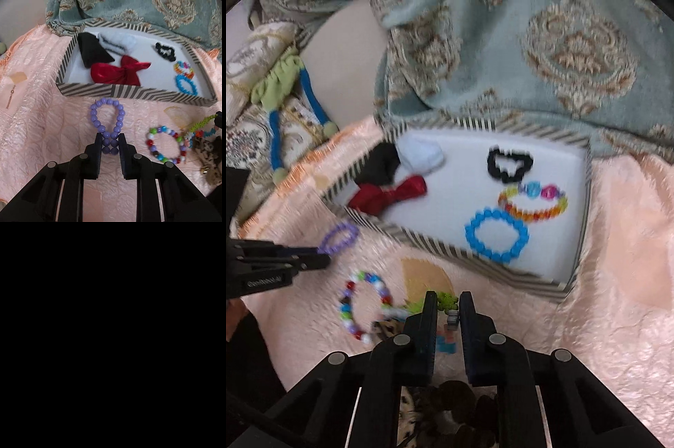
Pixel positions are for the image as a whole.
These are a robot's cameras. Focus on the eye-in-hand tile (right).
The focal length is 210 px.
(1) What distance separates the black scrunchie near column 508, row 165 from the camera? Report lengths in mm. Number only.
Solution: 273
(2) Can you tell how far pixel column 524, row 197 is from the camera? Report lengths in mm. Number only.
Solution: 228
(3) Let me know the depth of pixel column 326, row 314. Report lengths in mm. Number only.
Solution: 182
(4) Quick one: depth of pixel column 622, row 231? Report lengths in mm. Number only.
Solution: 167
